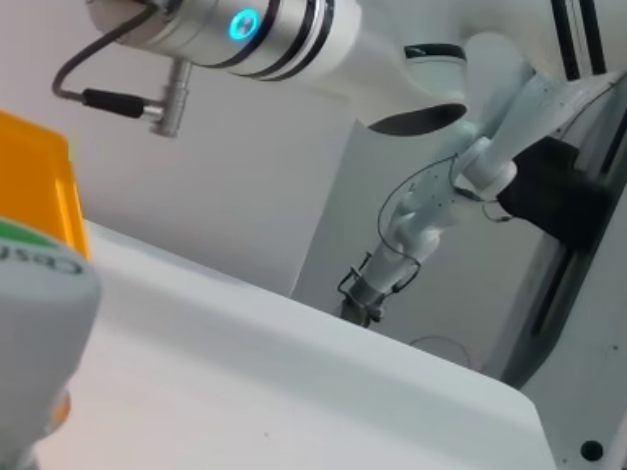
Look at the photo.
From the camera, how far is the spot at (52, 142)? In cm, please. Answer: 49.0 cm.
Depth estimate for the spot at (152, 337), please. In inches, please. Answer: 24.1 in.
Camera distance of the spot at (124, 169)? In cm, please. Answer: 84.2 cm.
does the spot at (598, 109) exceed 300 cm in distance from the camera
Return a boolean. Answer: False
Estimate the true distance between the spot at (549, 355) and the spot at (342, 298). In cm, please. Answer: 44.8 cm.
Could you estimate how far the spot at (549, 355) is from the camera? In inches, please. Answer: 80.1 in.
